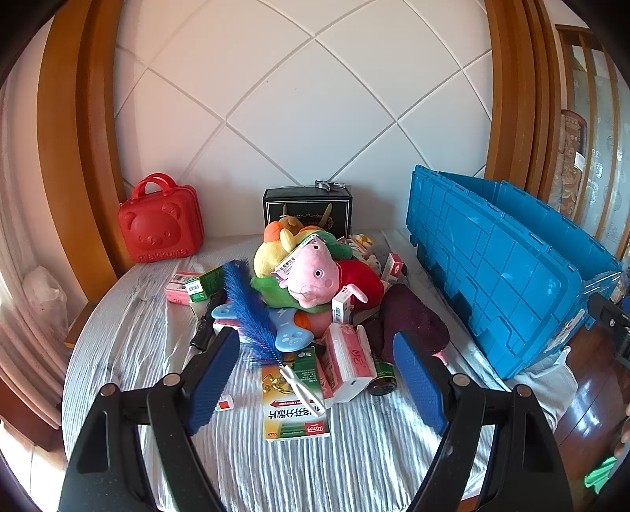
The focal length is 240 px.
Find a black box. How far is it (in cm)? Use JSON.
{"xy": [307, 203], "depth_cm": 72.5}
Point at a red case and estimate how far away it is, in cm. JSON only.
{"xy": [160, 225], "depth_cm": 65.2}
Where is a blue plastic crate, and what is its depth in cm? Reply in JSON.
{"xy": [517, 271], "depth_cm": 27.7}
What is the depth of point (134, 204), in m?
0.609
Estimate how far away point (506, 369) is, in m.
0.319
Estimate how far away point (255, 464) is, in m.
0.262
